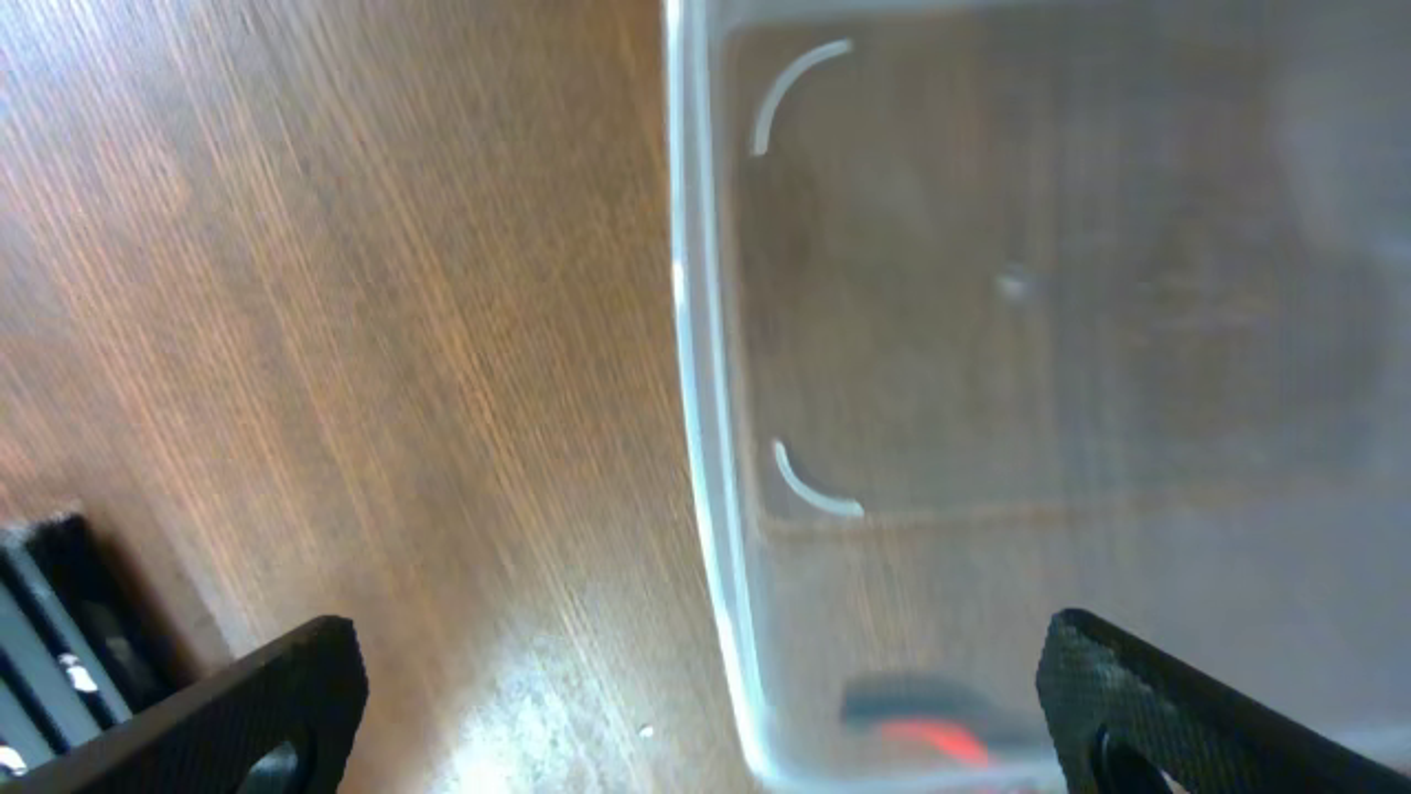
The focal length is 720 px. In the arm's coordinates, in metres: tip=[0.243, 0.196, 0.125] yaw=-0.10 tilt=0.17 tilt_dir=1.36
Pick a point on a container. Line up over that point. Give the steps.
Container: at (1041, 210)
Spot straight below the gripper: (696, 379)
Gap right in the image ≈ 0.103 m
Gap up in the image ≈ 0.054 m
Image right, in the arm's axes = (cos(yaw), sin(yaw)) = (cos(-0.10), sin(-0.10)) = (0.995, -0.100)
Image up, in the arm's axes = (-sin(yaw), cos(yaw)) = (0.100, 0.995)
Move = gap right · image right + gap up · image up = 0.103 · (0.995, -0.100) + 0.054 · (0.100, 0.995) = (0.108, 0.043) m
Goal = tip + move = (0.243, 0.196) + (0.108, 0.043) = (0.351, 0.239) m
Length of the move = √(0.108² + 0.043²) = 0.116 m
Lined up before moving (within 0.02 m)? 0.116 ≥ 0.02, so no
